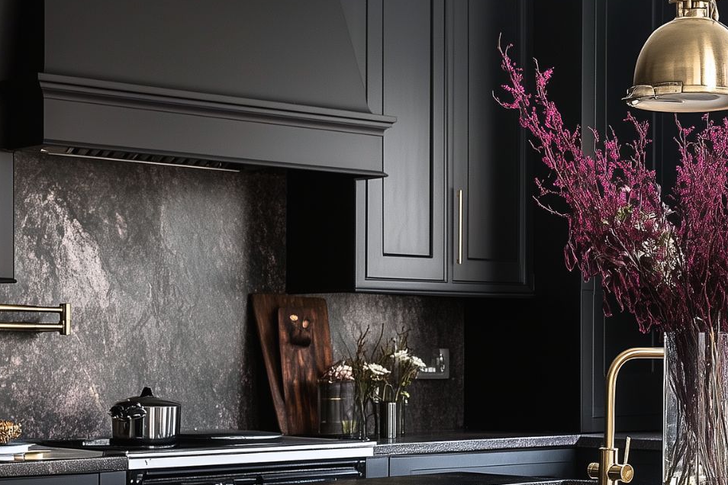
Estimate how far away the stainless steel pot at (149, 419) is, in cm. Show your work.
Opposite edges: (110, 415), (180, 415)
True span ≈ 21.3 cm
Span in pixels = 180 - 110 = 70 px
Focal length ≈ 1540 px
Depth = focal length × true span / span in pixels = 1540 × 21.3 / 70 = 468.6 cm
